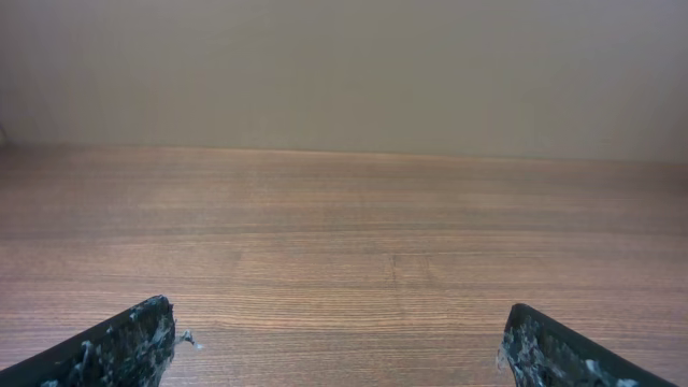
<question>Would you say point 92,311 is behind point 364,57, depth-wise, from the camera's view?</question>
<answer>nope</answer>
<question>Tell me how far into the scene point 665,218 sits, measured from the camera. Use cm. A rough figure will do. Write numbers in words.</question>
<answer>forty-eight centimetres</answer>
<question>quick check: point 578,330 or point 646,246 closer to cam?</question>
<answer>point 578,330</answer>
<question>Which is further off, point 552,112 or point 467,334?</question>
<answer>point 552,112</answer>
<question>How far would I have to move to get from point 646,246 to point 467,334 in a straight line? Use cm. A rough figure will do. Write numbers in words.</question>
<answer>thirty centimetres</answer>
